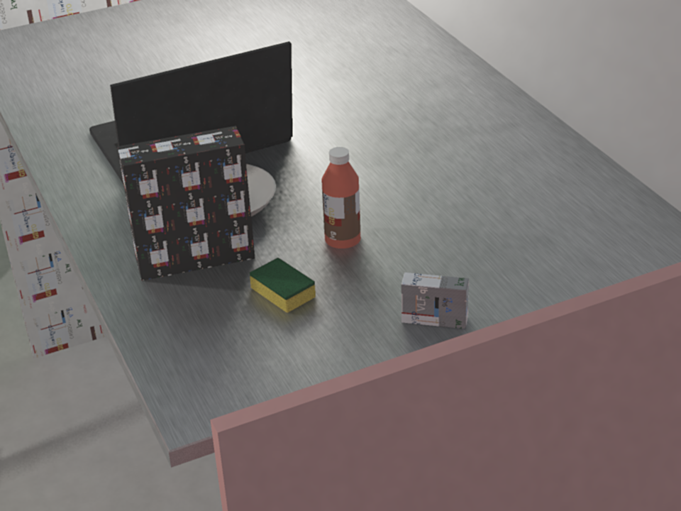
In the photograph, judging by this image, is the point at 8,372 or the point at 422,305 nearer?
the point at 422,305

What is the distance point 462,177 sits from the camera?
2.03m

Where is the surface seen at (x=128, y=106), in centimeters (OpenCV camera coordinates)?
(-33.9, -23.9, 195.2)

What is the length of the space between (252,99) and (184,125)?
0.12 m

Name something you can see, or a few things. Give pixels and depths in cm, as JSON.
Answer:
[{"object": "laptop", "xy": [205, 102], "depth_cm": 201.6}, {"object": "sponge", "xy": [282, 284], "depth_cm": 175.9}]

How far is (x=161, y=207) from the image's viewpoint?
176.7cm

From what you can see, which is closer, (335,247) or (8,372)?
(335,247)

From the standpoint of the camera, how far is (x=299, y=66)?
2388 millimetres

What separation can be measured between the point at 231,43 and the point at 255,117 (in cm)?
45.2

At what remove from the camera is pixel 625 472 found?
4.865 feet

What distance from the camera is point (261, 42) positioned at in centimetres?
248.0

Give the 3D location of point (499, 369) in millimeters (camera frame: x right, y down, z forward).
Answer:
(167, 120, 1284)

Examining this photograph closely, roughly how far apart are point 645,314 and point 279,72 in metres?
0.91

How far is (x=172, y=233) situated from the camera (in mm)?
1797

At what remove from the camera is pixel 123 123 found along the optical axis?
1968mm

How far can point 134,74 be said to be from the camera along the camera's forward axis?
2.39 m

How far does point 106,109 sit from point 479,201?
749 mm
